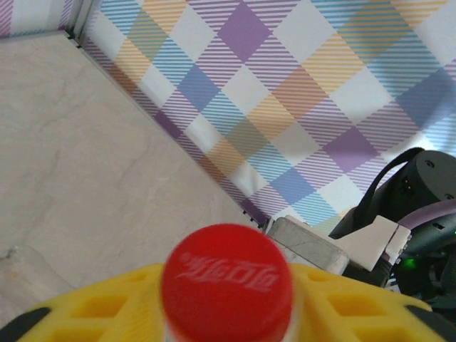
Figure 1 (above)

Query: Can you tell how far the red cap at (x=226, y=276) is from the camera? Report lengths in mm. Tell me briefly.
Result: The red cap at (x=226, y=276) sits about 62 millimeters away.
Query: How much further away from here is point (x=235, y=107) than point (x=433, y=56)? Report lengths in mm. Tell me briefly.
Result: The gap is 194 millimeters.
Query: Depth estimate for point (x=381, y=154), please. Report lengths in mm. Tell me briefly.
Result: Roughly 613 millimeters.
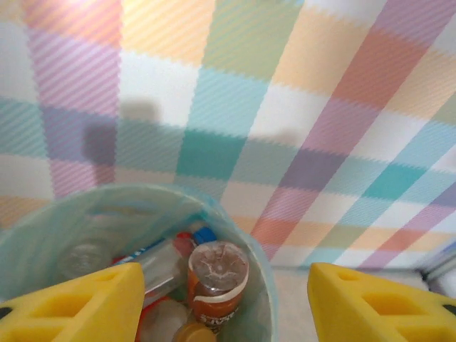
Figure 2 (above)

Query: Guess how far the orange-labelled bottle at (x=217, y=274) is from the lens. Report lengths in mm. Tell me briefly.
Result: Its depth is about 259 millimeters.
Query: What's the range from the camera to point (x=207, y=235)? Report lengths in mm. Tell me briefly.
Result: The depth is 335 millimeters.
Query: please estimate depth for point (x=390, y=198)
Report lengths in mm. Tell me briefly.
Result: It's roughly 545 millimeters from the lens.
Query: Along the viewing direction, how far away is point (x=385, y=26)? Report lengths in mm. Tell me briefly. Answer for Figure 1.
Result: It's 494 millimeters away.
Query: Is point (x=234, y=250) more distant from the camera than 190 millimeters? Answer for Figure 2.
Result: yes
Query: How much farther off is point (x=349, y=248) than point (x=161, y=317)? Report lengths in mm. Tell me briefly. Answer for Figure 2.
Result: About 385 millimeters further away.
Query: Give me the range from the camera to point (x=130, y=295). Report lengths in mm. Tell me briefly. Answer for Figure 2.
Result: Roughly 81 millimeters.
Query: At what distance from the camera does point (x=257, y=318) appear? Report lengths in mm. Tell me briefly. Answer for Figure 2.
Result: 269 millimeters from the camera.
